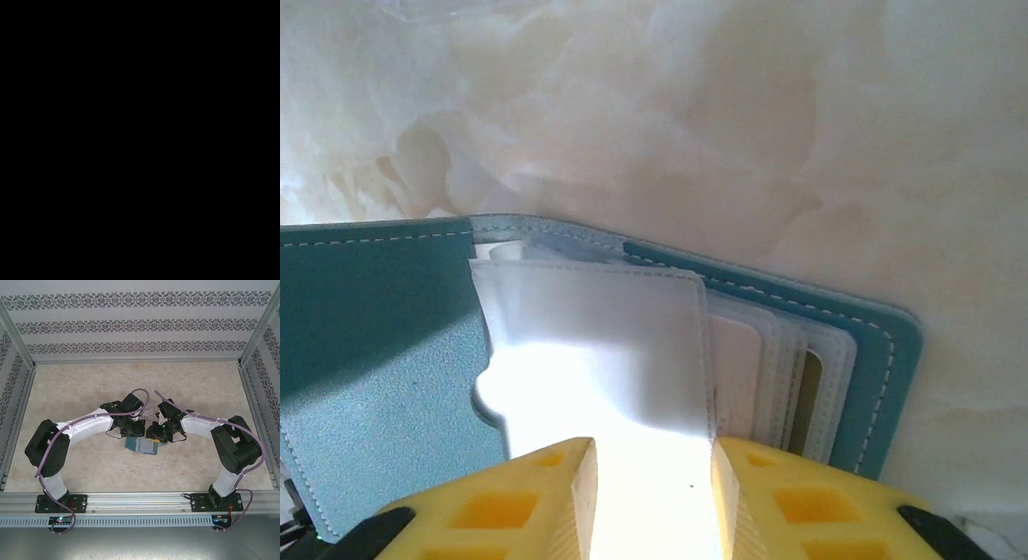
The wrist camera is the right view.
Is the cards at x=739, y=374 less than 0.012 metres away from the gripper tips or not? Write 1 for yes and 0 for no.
0

